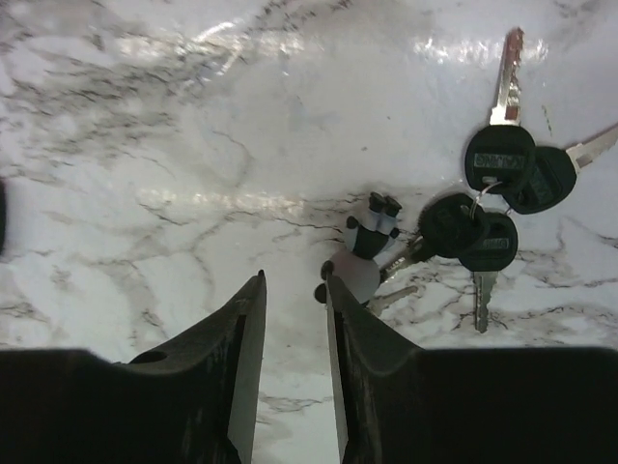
If someone behind the camera can't find the grey astronaut charm at pixel 372,232, should I say check to the left or right of the key at pixel 500,150? left
If the grey astronaut charm at pixel 372,232 is pushed straight away from the key at pixel 500,150, which way does the grey astronaut charm at pixel 372,232 slide in the image, left or right? left
